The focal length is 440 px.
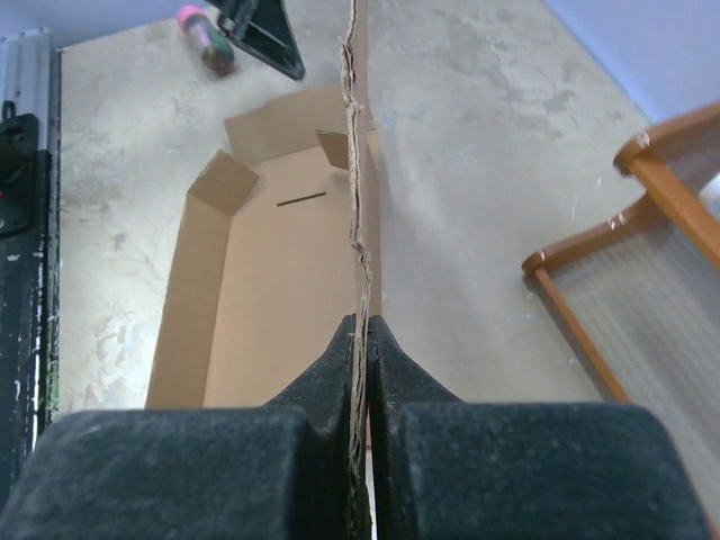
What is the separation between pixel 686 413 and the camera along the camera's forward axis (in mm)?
372

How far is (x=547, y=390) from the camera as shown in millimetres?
390

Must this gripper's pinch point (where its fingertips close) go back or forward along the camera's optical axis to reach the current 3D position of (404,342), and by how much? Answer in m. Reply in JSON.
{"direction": "forward", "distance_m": 0.272}

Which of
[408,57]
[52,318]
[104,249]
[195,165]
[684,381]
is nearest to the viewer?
[684,381]

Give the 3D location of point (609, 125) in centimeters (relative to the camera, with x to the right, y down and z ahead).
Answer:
(28.7, -17.9, 51.9)

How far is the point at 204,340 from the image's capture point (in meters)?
0.42

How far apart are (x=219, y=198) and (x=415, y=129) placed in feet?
0.81

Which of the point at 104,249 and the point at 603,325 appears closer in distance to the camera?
the point at 603,325

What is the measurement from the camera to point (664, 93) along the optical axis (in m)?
0.50

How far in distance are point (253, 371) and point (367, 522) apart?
13.15 inches

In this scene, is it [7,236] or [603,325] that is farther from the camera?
[7,236]

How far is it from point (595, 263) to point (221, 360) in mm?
380

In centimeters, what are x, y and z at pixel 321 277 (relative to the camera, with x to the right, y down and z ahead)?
(-4.5, 0.1, 42.7)

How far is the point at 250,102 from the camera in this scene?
1.930 ft

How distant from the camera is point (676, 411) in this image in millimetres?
373

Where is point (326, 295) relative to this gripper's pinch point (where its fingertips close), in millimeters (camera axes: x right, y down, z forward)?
(-37, 2, 268)

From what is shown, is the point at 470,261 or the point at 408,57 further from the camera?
the point at 408,57

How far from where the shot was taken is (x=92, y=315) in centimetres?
46.4

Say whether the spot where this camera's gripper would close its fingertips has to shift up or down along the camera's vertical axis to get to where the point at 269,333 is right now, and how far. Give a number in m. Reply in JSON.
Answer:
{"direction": "down", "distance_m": 0.038}

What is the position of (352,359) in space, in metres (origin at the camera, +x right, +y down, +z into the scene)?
(-0.003, 0.019, 0.103)

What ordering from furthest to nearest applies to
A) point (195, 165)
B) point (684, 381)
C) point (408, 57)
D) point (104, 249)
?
point (408, 57)
point (195, 165)
point (104, 249)
point (684, 381)

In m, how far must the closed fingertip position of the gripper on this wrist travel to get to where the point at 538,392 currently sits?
0.30

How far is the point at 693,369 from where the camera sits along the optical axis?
1.269 ft

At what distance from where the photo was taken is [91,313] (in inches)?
18.34

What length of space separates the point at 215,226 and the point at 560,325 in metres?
0.36

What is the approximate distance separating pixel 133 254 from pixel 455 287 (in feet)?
1.17

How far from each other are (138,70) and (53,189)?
0.22 metres
